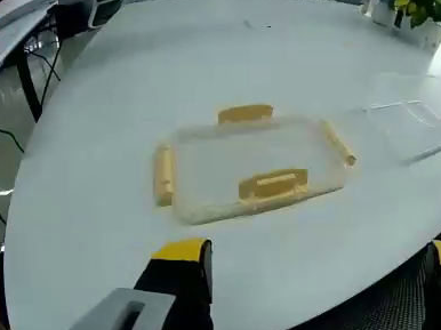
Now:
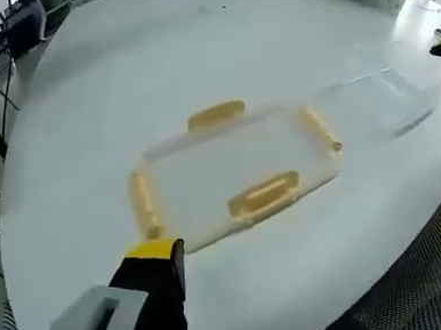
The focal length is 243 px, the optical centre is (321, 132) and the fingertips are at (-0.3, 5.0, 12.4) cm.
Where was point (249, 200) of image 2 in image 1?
[258, 186]
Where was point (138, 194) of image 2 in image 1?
[160, 165]
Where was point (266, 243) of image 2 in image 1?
[267, 231]
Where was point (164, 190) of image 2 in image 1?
[184, 167]
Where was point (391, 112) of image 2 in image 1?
[410, 140]
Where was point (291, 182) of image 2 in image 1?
[300, 178]
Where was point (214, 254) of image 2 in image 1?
[217, 229]
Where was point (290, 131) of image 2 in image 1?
[309, 139]
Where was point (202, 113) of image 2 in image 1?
[233, 110]
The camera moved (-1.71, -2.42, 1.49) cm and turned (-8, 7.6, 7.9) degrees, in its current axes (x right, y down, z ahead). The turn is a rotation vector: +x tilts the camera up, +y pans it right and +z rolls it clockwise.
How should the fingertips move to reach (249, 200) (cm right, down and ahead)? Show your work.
In image 1: (258, 186)
Lens distortion: small
Without the rotation = (258, 186) rotated by (8, -7.6, -7.9) degrees = (230, 163)
Disparity in y = 163 - 200 = -37 px
Pixels from centre = 163 - 132 = 31 px
Depth = (focal length * move down - pixels from centre * move ahead) / disparity = (243 * (-2.42) - 31 * 1.49) / (-37) = (-588.06 - 46.19) / (-37) = -634.25 / (-37) = 17.1 cm
Right of the camera: about -5.4 cm
Down from the camera: about 5.1 cm
Offset = (right, down, depth) - fingertips = (-5.4, 5.1, 17.1) - (-0.3, 5.0, 12.4) = (-5.1, 0.1, 4.7) cm
Between the fingers? no
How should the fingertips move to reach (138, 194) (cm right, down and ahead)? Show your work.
In image 1: (160, 165)
Lens distortion: too large to triangulate
Depth by eye: about 15.0 cm
Right of the camera: about -14.7 cm
Down from the camera: about 5.0 cm
Offset = (right, down, depth) - fingertips = (-14.7, 5.0, 15.0) - (-0.3, 5.0, 12.4) = (-14.4, 0.0, 2.6) cm
Between the fingers? no
